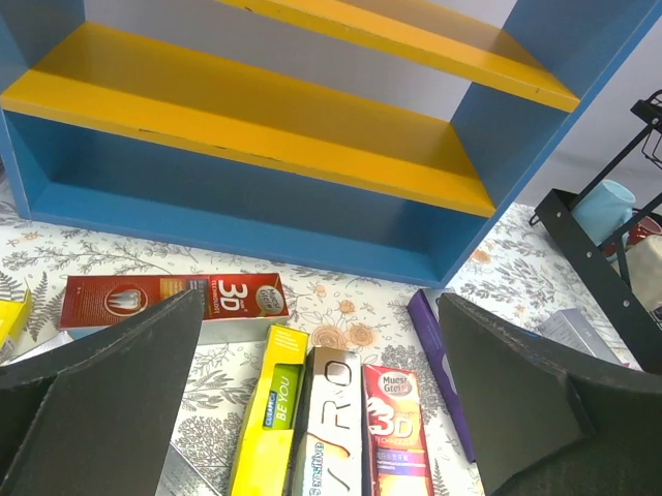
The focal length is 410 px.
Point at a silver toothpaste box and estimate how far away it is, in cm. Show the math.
Position in the image: (327, 433)
Edge pixels: (297, 421), (361, 421)
Size in pixels = 361 - 297 = 64 px
Actual size ≈ 5.4 cm
Depth = focal length × actual size / size in pixels = 410 × 5.4 / 64 = 34.6 cm
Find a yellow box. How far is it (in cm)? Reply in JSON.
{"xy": [263, 448], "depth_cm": 31.0}
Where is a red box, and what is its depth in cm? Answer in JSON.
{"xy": [396, 470], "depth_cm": 32.1}
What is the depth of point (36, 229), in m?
0.425
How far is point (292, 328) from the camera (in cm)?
43.4
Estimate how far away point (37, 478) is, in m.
0.069
